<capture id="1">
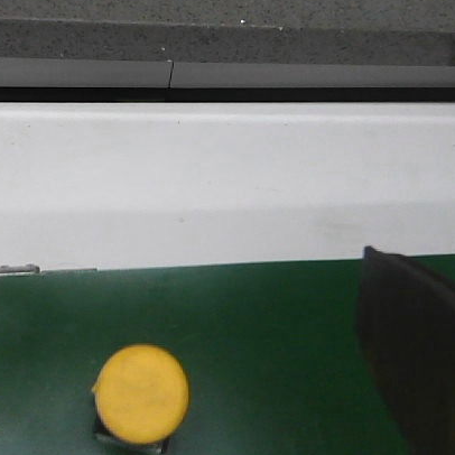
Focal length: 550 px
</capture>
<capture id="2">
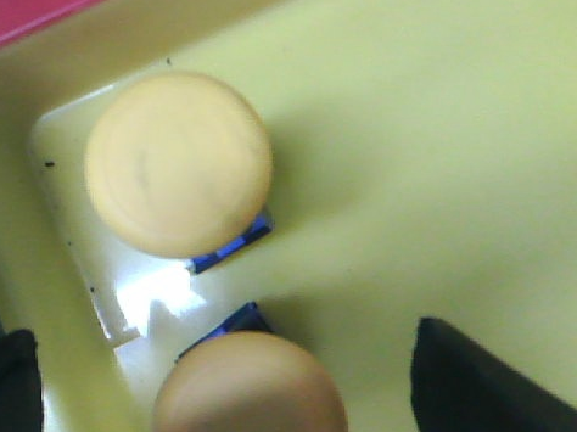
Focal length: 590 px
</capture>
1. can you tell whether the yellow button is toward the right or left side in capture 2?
left
